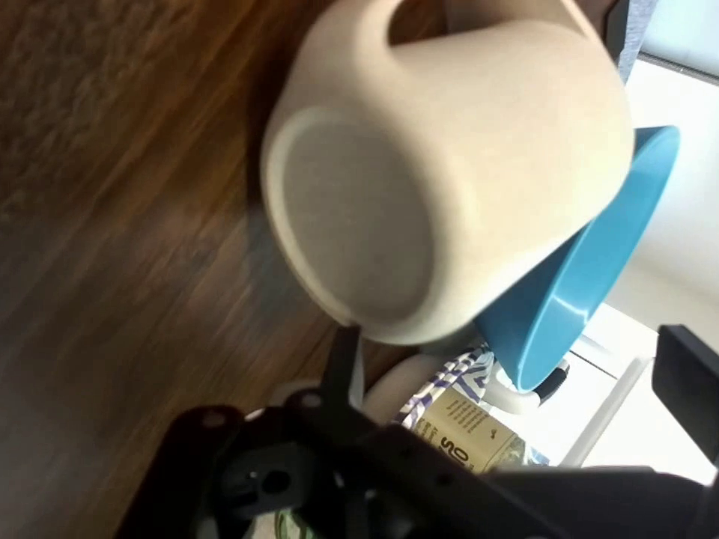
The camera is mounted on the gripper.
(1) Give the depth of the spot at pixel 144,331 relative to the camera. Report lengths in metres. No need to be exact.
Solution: About 0.18 m.
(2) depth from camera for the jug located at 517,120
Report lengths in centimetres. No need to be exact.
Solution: It's 14 cm away.
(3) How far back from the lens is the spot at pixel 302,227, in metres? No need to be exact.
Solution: Estimated at 0.17 m.
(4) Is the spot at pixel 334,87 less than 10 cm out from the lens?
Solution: No
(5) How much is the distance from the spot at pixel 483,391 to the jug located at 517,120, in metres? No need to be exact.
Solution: It comes to 0.26 m.
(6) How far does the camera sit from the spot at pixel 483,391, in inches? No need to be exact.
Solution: 14 in from the camera.
